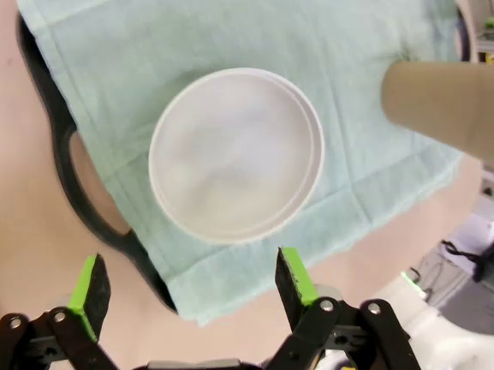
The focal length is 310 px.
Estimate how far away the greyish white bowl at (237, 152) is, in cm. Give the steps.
Real span ≈ 11.2 cm
Opposite edges: (176, 96), (294, 214)
Span in pixels = √((294 - 176)² + (214 - 96)²) = 167 px
Distance from the camera = focal length · real span / span in pixels = 310 · 11.2 / 167 = 20.8 cm
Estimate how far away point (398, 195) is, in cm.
29.1
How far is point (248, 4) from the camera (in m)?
0.20
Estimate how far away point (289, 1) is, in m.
0.21
